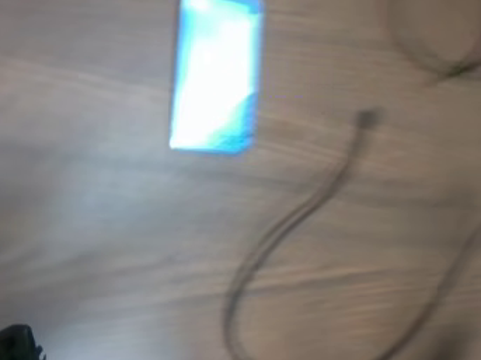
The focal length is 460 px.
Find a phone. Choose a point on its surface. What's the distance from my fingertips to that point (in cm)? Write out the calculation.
Where the fingertips would meet: at (254, 352), depth ~ 9.5 cm
Phone: at (222, 13), depth ~ 46.2 cm
Ahead = object depth - fingertip depth = 46.2 - 9.5 = 36.7 cm
Right of the fingertips ~ -3.7 cm
Down from the fingertips ~ -21.4 cm
Distance = sqrt(ahead**2 + right**2 + down**2) = sqrt(36.7**2 + (-3.7)**2 + (-21.4)**2) = 42.6 cm
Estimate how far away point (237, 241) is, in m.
0.475
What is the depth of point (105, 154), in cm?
42.2
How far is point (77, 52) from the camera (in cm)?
41.3
